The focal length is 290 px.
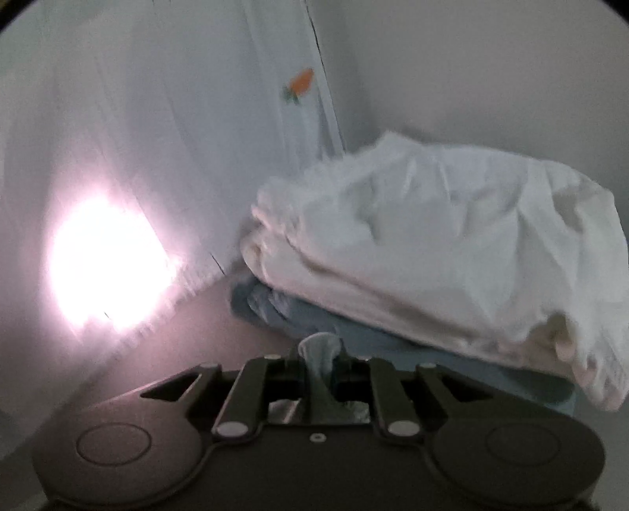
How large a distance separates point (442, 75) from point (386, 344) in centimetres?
37.4

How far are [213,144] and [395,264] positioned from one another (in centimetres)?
32.1

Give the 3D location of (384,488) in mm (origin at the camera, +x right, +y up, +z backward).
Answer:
(11, -37, -41)

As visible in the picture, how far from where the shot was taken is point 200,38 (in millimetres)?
278

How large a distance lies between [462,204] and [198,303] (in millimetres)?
343

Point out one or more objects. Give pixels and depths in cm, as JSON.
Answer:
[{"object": "white garment", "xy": [452, 220], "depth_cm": 17.0}, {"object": "cloth", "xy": [419, 242], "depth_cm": 17.4}]

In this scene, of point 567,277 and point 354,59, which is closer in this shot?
point 567,277

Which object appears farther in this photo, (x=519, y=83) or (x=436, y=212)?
(x=519, y=83)

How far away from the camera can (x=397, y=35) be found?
322 millimetres

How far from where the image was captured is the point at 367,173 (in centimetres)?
27.9

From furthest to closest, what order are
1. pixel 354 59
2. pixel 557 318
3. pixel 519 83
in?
pixel 354 59 → pixel 519 83 → pixel 557 318

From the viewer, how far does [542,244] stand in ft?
0.43

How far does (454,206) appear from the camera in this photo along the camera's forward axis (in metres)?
0.18

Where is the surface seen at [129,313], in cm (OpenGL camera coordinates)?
(-27.9, -5.6, -36.1)

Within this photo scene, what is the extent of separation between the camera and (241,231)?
0.43 metres

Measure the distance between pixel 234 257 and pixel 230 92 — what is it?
0.805ft

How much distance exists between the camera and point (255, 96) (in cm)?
36.4

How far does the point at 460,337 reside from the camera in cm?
17.5
